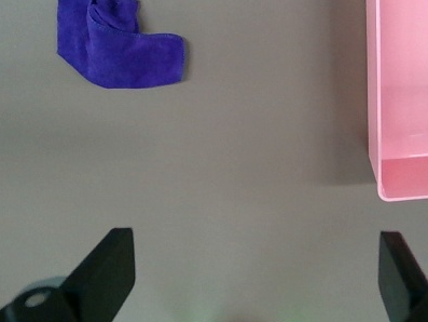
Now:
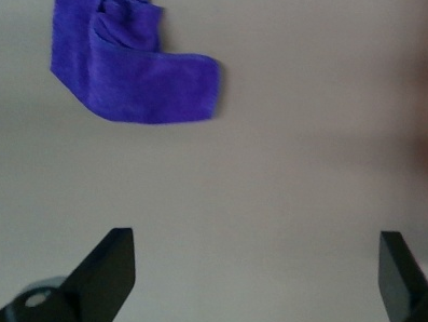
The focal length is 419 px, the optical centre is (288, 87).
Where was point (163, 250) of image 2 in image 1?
[152, 190]
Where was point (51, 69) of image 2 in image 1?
[57, 53]
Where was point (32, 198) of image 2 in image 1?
[47, 156]
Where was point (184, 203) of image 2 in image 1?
[166, 150]
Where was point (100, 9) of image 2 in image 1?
[94, 2]
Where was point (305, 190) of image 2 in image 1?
[257, 132]
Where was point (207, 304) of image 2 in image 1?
[190, 233]
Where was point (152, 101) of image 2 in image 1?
[135, 69]
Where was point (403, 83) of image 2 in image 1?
[320, 44]
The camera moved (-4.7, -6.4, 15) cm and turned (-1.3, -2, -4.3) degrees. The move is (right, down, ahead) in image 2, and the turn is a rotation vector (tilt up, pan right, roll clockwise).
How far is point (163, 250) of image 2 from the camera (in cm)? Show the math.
Match in image 1: (152, 190)
Lens distortion: small
With the camera's turn undone = (152, 190) rotated by (1.3, 2, 4.3) degrees = (162, 169)
Disparity in y = 169 - 250 = -81 px
Pixels from centre = 169 - 87 = 82 px
Depth = (focal length * move down - pixels from centre * move ahead) / disparity = (419 * (-6.4) - 82 * 15) / (-81) = (-2681.6 - 1230) / (-81) = -3911.6 / (-81) = 48.3 cm
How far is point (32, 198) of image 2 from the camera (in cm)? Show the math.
Match in image 1: (47, 156)
Lens distortion: small
With the camera's turn undone = (47, 156) rotated by (1.3, 2, 4.3) degrees = (63, 128)
Disparity in y = 128 - 198 = -70 px
Pixels from centre = 128 - 87 = 41 px
Depth = (focal length * move down - pixels from centre * move ahead) / disparity = (419 * (-6.4) - 41 * 15) / (-70) = (-2681.6 - 615) / (-70) = -3296.6 / (-70) = 47.1 cm
